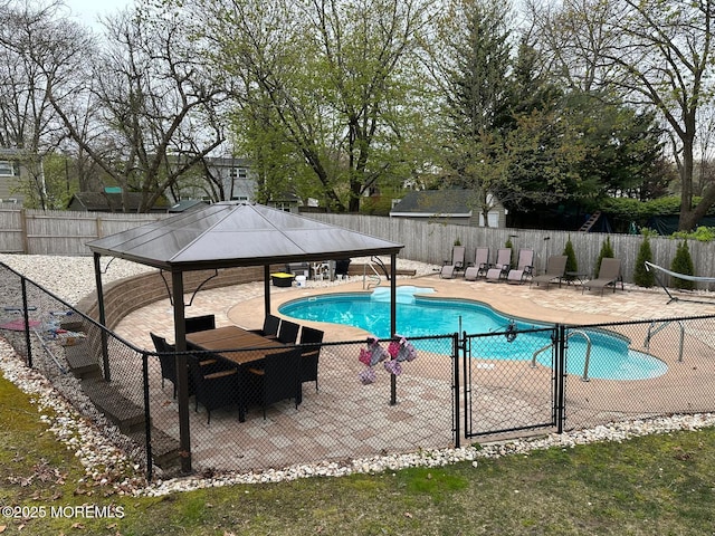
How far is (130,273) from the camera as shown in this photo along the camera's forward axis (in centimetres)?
1438

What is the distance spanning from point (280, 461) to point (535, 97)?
21.1 metres

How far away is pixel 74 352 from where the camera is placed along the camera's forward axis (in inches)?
265

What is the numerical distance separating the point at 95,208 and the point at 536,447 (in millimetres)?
40634

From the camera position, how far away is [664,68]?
1830cm

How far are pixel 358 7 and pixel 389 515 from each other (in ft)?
79.5

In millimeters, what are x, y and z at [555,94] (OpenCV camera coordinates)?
(8794, -7704, 22469)

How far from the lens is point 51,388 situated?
6332 millimetres

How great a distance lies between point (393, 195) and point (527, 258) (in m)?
15.7

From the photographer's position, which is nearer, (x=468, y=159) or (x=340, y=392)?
(x=340, y=392)

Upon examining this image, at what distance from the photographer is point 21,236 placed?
17.3 meters

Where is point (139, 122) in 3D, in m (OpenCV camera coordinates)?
(-11.03, -7.36, 25.58)

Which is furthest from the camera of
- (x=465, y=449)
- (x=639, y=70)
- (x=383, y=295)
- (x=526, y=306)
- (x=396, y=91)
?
(x=396, y=91)

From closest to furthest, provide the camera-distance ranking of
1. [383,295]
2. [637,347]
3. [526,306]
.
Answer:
[637,347] < [526,306] < [383,295]

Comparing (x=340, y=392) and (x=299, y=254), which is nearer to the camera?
(x=299, y=254)

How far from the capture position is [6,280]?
10.6m

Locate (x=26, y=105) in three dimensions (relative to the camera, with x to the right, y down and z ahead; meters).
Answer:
(-18.37, -9.01, 28.09)

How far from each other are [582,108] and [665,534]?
21138 millimetres

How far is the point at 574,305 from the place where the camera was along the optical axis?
1280 centimetres

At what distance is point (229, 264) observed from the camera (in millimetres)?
5117

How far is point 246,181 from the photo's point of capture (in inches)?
1715

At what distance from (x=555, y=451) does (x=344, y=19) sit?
23483mm

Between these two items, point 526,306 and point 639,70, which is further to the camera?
point 639,70
